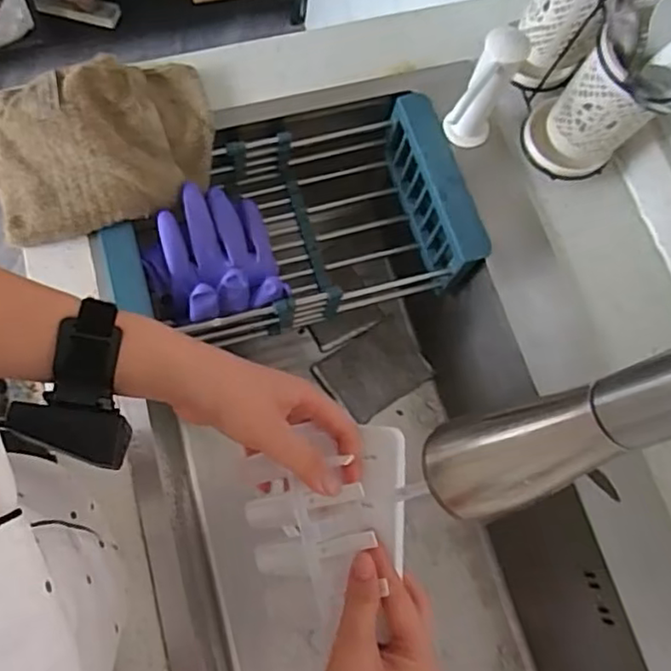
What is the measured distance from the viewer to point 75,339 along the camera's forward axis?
1.144 ft

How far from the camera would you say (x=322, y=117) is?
0.679m

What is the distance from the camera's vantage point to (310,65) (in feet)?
2.214

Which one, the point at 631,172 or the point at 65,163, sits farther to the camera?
the point at 631,172

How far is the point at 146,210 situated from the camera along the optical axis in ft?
1.926

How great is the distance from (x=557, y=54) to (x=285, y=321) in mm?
357

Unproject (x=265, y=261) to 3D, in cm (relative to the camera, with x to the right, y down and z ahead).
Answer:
(-7.3, -7.4, 63.7)

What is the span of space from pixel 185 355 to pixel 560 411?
20.9 cm

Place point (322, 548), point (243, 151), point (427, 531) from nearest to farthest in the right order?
point (322, 548), point (243, 151), point (427, 531)

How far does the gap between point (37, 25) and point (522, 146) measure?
124.9 centimetres

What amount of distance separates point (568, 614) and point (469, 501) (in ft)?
1.636

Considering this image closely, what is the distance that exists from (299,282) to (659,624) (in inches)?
17.51

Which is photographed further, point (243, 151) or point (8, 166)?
point (243, 151)

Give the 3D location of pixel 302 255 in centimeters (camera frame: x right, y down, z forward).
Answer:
(-3.8, -8.6, 68.3)

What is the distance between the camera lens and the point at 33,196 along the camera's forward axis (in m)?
0.554

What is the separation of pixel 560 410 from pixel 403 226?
47.8 centimetres

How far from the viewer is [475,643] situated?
696 mm

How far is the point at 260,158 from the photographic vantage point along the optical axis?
2.224 ft

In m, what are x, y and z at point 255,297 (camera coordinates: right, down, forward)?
(-0.075, -0.035, 0.580)

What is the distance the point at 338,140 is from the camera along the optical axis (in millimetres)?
697

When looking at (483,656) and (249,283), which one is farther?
(483,656)

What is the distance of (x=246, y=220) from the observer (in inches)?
25.29

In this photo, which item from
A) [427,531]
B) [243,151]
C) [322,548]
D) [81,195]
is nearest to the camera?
[322,548]
